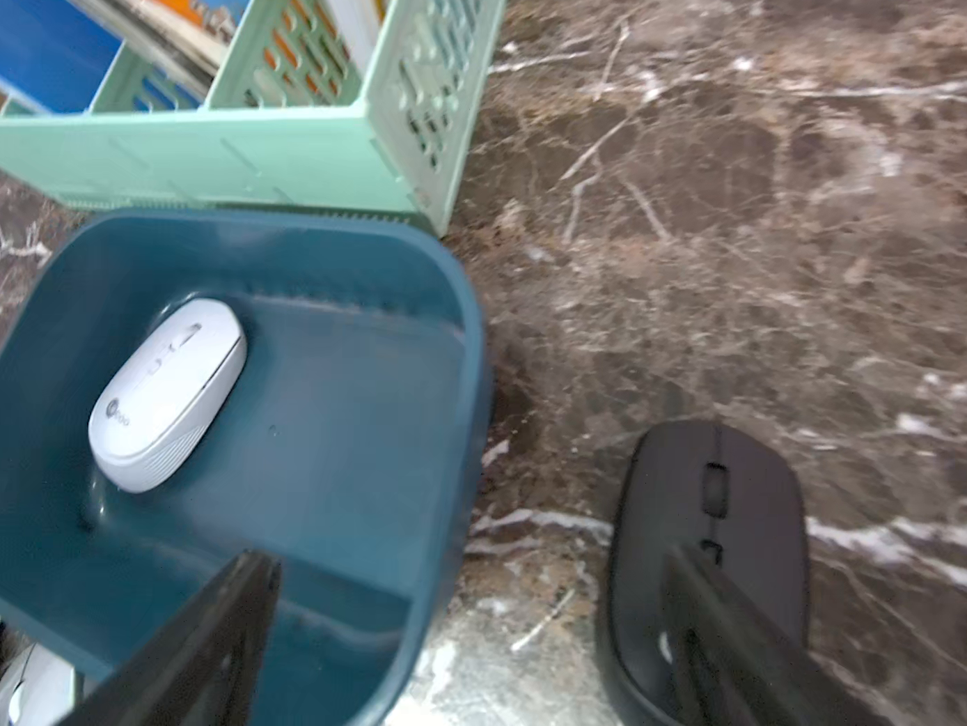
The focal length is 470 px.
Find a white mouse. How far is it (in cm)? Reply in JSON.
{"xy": [156, 407], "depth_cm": 23.5}
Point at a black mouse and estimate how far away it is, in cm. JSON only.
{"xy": [713, 495], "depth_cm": 15.5}
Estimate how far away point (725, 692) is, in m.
0.078
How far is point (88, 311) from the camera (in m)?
0.253
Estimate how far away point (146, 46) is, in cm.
20.8
